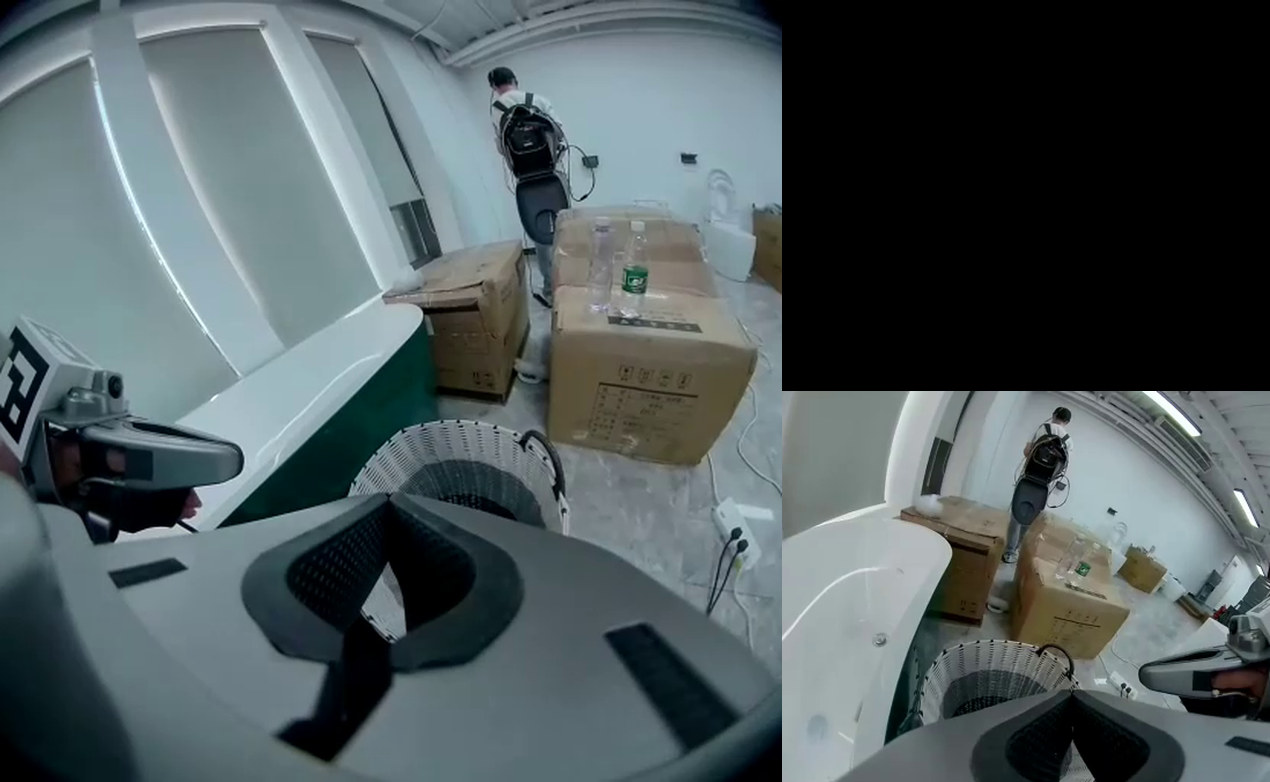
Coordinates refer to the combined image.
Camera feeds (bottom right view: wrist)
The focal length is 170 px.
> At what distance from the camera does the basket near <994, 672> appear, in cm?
53 centimeters, roughly.
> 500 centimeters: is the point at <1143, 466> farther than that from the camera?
no
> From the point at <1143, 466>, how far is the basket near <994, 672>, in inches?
I'd say 159 inches.
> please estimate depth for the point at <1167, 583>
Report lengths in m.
Roughly 3.18 meters.
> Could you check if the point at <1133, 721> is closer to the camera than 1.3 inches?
no
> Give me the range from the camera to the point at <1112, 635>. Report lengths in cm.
Approximately 91 centimeters.
